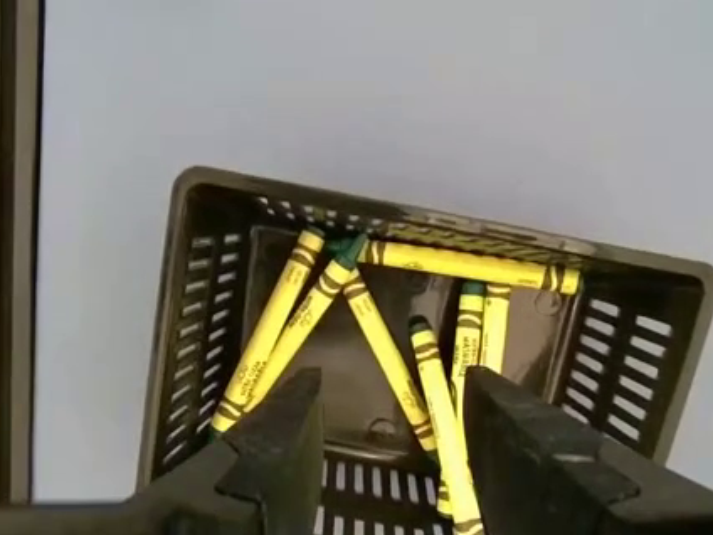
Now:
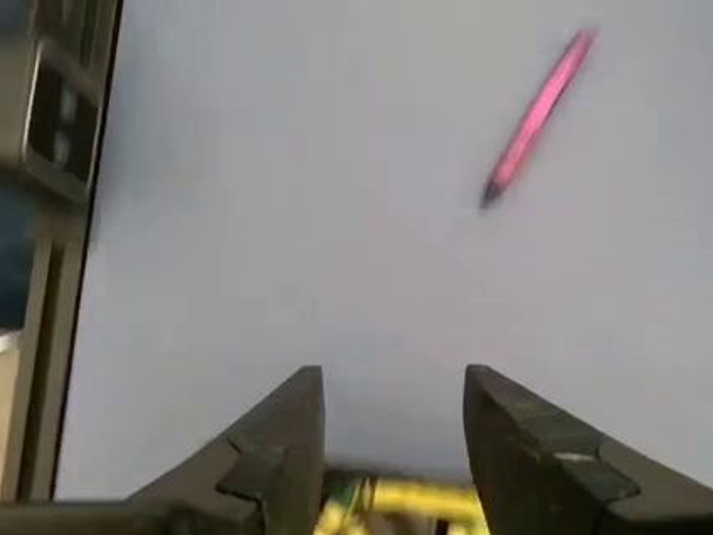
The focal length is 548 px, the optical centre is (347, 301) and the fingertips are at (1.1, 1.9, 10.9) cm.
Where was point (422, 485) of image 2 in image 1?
[436, 248]
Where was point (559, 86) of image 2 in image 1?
out of view
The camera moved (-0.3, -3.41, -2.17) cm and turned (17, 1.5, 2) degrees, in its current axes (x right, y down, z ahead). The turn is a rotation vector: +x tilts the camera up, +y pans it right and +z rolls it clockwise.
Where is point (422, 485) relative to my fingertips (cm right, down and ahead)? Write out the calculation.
Match in image 1: (436, 248)
Lens distortion: small
With the camera's turn undone = (436, 248) rotated by (-17, -1.5, -2) degrees = (423, 409)
Shift in y = 409 - 485 = -76 px
Pixels from centre = 409 - 301 = 108 px
Depth = (focal length * move down - pixels from centre * move ahead) / shift = (548 * (-3.41) - 108 * (-2.17)) / (-76) = (-1868.68 - (-234.36)) / (-76) = -1634.32 / (-76) = 21.5 cm
Right of the camera = (x - centre x) * depth / focal length = (422 - 347) * 21.5 / 548 = 2.9 cm
Down from the camera = (y - centre y) * depth / focal length = (485 - 301) * 21.5 / 548 = 7.2 cm
Offset = (right, down, depth) - fingertips = (2.9, 7.2, 21.5) - (1.1, 1.9, 10.9) = (1.8, 5.3, 10.6) cm
Between the fingers? no
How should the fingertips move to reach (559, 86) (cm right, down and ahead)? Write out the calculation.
Match in image 1: out of view, so can't triangulate
Depth ~ 23.6 cm
Right of the camera = (x - centre x) * depth / focal length = (559 - 347) * 23.6 / 548 = 9.1 cm
Down from the camera = (y - centre y) * depth / focal length = (86 - 301) * 23.6 / 548 = -9.3 cm
Offset = (right, down, depth) - fingertips = (9.1, -9.3, 23.6) - (1.1, 1.9, 10.9) = (8.0, -11.2, 12.7) cm
Between the fingers? no
